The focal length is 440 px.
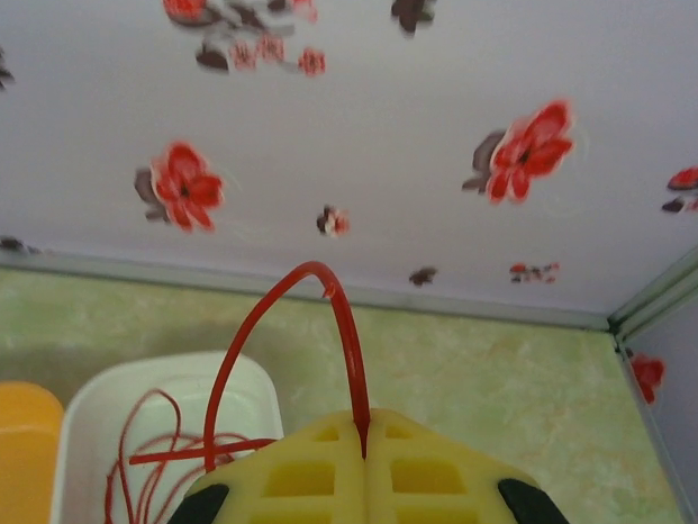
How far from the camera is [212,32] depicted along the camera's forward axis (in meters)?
0.324

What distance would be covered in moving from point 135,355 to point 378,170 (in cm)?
30.7

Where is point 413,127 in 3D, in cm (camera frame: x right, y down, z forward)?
(5.7, -11.9, 38.6)

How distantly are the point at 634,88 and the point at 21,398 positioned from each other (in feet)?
1.837

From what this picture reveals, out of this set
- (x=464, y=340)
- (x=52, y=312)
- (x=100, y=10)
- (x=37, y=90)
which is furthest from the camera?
(x=464, y=340)

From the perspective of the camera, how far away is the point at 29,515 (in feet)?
1.135

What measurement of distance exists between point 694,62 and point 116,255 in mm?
593

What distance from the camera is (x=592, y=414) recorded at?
50.3 cm

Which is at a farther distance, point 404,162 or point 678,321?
point 678,321

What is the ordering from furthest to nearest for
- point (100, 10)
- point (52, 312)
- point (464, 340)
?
point (464, 340) > point (52, 312) > point (100, 10)

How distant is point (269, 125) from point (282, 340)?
0.755 ft

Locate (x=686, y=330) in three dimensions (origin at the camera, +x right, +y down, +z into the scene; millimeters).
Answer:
(425, 86, 539)

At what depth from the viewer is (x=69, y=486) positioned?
0.319m

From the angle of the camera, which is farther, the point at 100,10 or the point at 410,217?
the point at 410,217

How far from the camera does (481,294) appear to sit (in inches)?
22.87

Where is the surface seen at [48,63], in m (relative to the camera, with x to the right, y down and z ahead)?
(-0.235, -0.155, 0.342)

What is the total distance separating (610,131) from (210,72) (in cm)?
34.9

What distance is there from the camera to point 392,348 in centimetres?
50.7

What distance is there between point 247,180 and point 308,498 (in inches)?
15.80

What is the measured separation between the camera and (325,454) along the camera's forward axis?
0.072m

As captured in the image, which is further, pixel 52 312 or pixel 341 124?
pixel 52 312

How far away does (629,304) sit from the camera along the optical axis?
59.3 centimetres

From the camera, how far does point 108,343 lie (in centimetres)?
44.6
